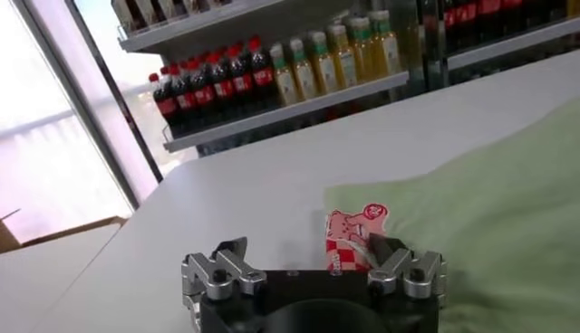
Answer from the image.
**Question:** Find the distance between the point at (300,17) and the point at (49,130). Answer in cm. Tell me briefly.
**Answer:** It's about 162.2 cm.

**Question:** Need to know the nearer one: the point at (391,163) or the point at (29,106). Tell me briefly.
**Answer:** The point at (391,163) sits closer.

**Question:** How much is the distance from the point at (245,98) to the point at (564,84)? Answer in cm. Tell me briefly.
**Answer:** I get 84.9 cm.

